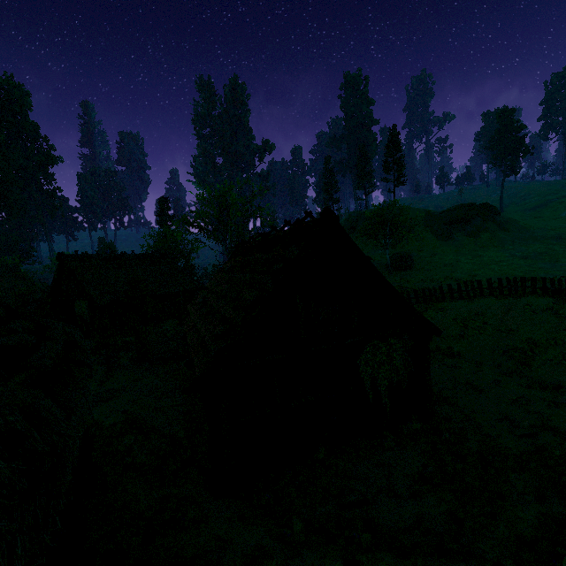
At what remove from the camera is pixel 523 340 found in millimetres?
14953

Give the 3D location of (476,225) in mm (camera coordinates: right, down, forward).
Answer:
(33116, -9927, 48500)

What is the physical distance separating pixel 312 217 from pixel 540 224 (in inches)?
2448

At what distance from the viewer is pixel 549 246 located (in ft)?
132

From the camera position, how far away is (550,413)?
34.7 ft

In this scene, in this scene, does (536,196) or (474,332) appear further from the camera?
(536,196)

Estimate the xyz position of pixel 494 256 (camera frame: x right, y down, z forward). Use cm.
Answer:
(2949, -363, 3941)

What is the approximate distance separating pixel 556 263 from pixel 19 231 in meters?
114

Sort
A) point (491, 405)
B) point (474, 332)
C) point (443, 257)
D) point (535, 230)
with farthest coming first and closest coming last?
point (535, 230), point (443, 257), point (474, 332), point (491, 405)

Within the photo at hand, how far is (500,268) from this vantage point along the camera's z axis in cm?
3522

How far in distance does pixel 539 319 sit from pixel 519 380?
13.9 ft

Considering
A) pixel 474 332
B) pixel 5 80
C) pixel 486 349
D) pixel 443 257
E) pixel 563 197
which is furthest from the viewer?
pixel 5 80

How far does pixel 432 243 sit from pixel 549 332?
125 ft

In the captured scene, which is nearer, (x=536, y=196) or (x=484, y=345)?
(x=484, y=345)

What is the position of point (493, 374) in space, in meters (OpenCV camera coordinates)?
(10.48, 4.57, 14.12)

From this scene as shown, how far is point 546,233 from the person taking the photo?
45719 mm

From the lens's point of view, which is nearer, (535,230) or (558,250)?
(558,250)

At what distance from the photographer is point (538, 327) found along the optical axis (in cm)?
1500

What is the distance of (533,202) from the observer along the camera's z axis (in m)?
69.6

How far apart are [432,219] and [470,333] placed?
134 feet

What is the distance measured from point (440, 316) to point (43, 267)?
79.2m

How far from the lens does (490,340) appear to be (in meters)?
16.4

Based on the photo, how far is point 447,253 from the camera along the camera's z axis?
45.4 meters
